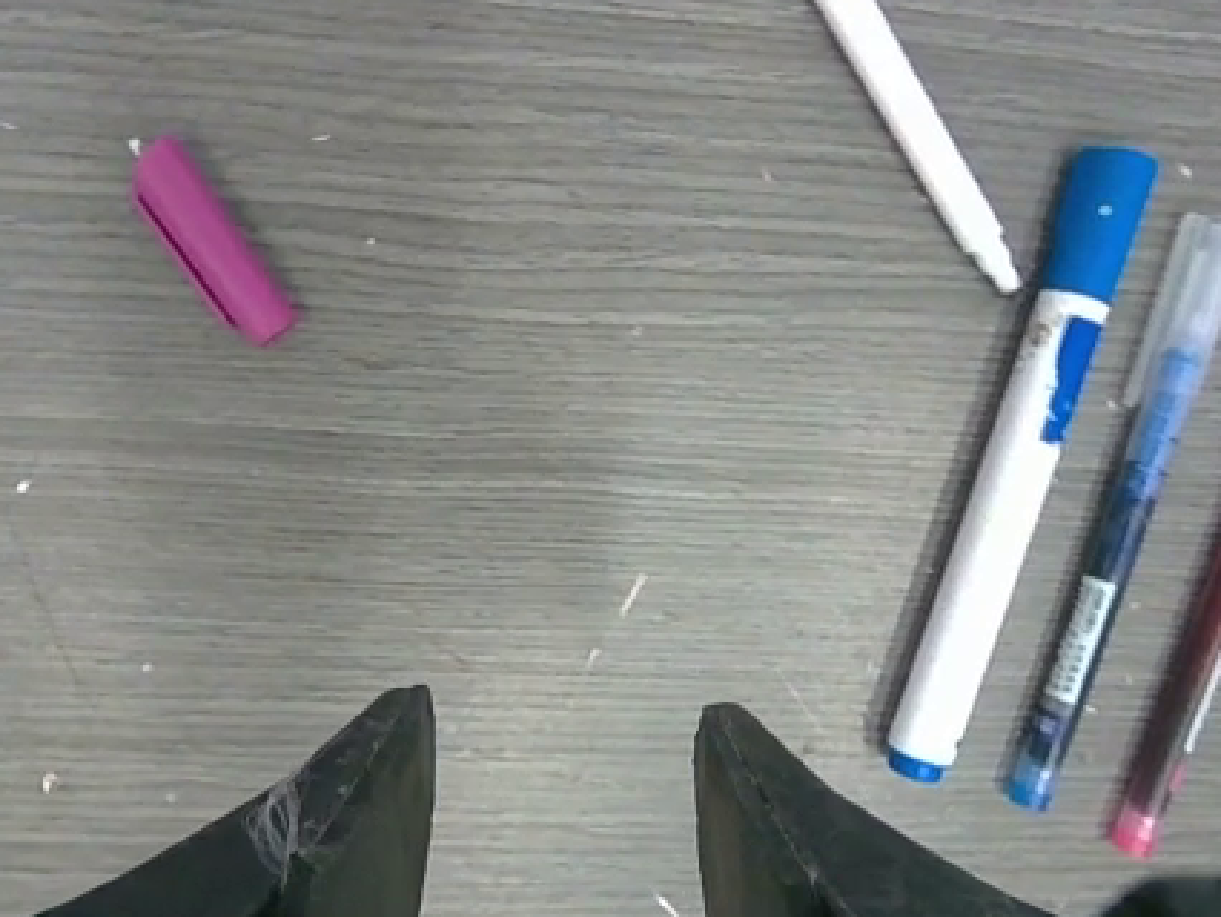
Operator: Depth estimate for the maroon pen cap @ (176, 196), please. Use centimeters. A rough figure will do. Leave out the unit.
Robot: 21
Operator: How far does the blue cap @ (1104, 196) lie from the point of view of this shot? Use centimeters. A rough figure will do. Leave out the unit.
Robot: 23
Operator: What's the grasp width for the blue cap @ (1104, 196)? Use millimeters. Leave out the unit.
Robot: 17
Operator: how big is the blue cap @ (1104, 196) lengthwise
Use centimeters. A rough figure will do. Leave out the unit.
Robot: 3
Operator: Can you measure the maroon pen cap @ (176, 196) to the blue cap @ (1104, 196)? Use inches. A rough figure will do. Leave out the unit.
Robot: 7
